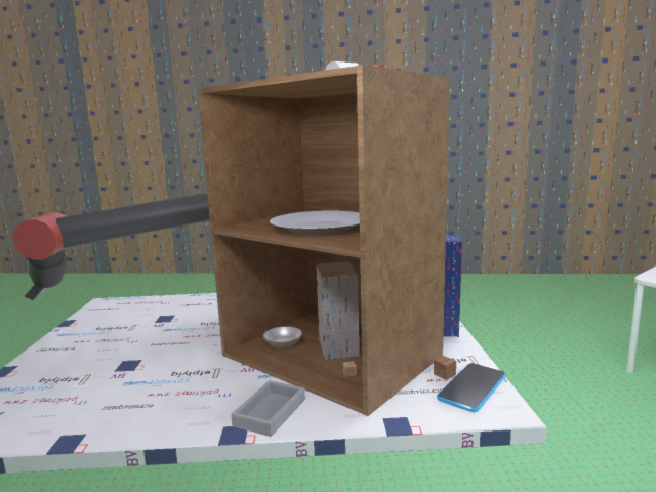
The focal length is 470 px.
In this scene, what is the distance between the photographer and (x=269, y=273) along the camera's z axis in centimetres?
103.5

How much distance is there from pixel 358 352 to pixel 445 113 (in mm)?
473

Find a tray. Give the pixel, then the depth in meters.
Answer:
(268, 408), 0.773 meters

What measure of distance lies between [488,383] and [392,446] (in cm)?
22.1

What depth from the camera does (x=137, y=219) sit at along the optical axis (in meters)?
0.99

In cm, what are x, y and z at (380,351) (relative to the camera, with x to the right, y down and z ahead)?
(8.4, 16.7, 75.2)

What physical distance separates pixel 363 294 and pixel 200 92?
47.2 cm

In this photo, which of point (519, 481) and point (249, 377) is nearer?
point (249, 377)

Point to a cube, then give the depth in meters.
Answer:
(445, 367), 0.842 meters

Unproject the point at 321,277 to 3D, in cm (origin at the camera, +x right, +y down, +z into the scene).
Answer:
(-1.3, 5.9, 88.9)

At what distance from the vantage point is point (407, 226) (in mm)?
770

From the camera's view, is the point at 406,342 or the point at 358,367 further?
the point at 358,367

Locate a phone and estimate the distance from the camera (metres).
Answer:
(472, 386), 0.806 metres

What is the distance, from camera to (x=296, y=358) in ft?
3.05

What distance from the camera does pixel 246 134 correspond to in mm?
941

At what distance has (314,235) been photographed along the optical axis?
0.82m

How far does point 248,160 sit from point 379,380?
49.7 cm

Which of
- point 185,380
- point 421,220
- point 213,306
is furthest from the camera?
point 213,306

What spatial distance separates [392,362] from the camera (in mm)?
785

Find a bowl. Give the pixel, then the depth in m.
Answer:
[282, 335], 1.019 m

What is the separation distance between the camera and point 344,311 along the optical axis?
903 millimetres
